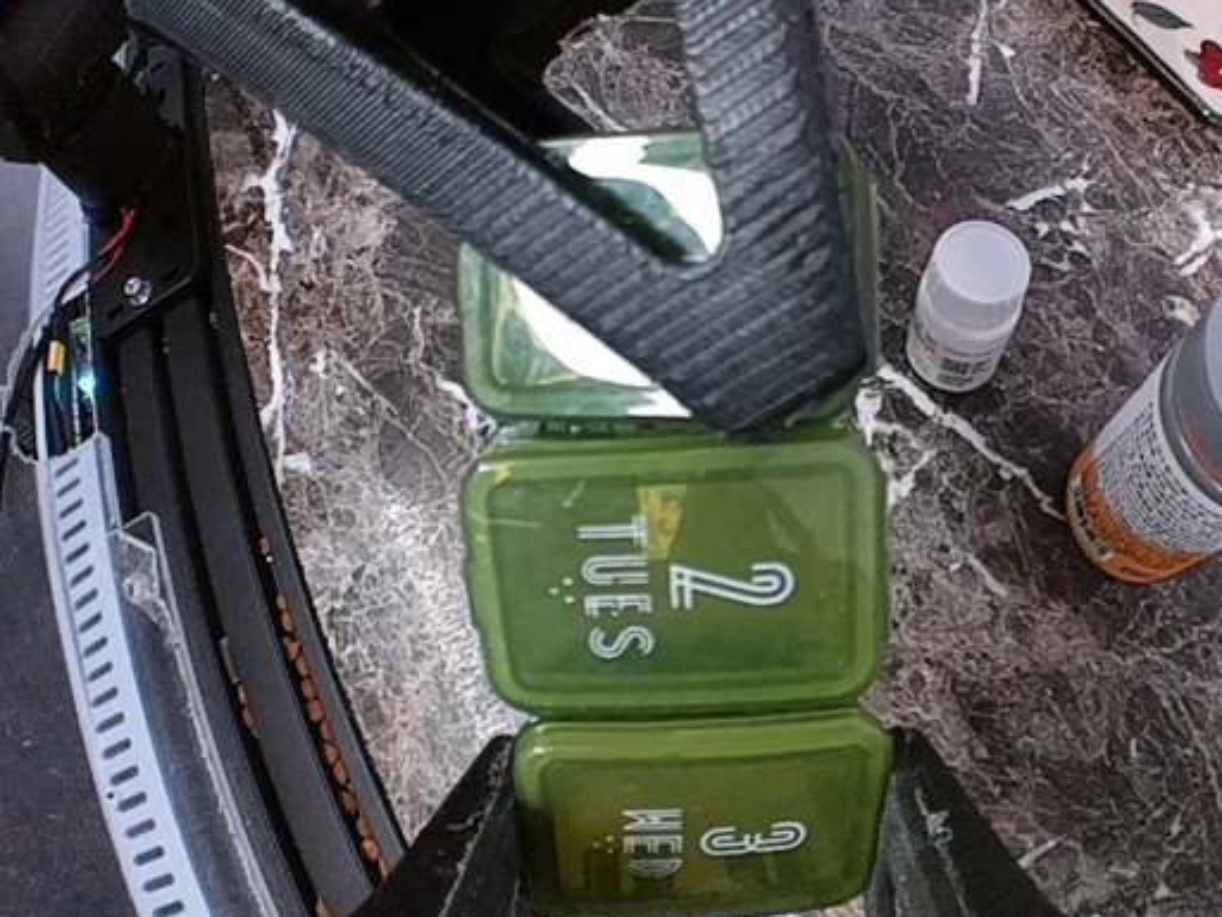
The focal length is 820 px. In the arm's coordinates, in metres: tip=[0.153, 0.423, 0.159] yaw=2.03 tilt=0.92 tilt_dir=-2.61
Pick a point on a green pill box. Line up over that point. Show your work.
Green pill box: at (653, 822)
Where the gripper would land: (705, 773)
Error right in the image ≈ -0.005 m
Error up in the image ≈ -0.005 m
Image right, in the arm's axes = (cos(yaw), sin(yaw)) = (cos(2.03), sin(2.03)) = (-0.443, 0.896)
Image up, in the arm's axes = (-sin(yaw), cos(yaw)) = (-0.896, -0.443)
Move = error right × image right + error up × image up = -0.005 × (-0.443, 0.896) + (-0.005) × (-0.896, -0.443) = (0.007, -0.002) m
New position = tip + move = (0.153, 0.423) + (0.007, -0.002) = (0.160, 0.421) m
Distance to move = √(0.007² + (-0.002)²) = 0.007 m
Lined up to begin with (within 0.02 m)? 0.007 < 0.02, so yes
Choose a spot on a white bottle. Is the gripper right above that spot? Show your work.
White bottle: at (975, 279)
Where the gripper would land: (705, 773)
Error right in the image ≈ 0.067 m
Error up in the image ≈ 0.123 m
Image right, in the arm's axes = (cos(yaw), sin(yaw)) = (cos(2.03), sin(2.03)) = (-0.443, 0.896)
Image up, in the arm's axes = (-sin(yaw), cos(yaw)) = (-0.896, -0.443)
Move = error right × image right + error up × image up = 0.067 × (-0.443, 0.896) + 0.123 × (-0.896, -0.443) = (-0.140, 0.006) m
New position = tip + move = (0.153, 0.423) + (-0.140, 0.006) = (0.013, 0.429) m
Distance to move = √((-0.140)² + 0.006²) = 0.140 m
Lined up (within 0.02 m)? 0.140 ≥ 0.02, so no
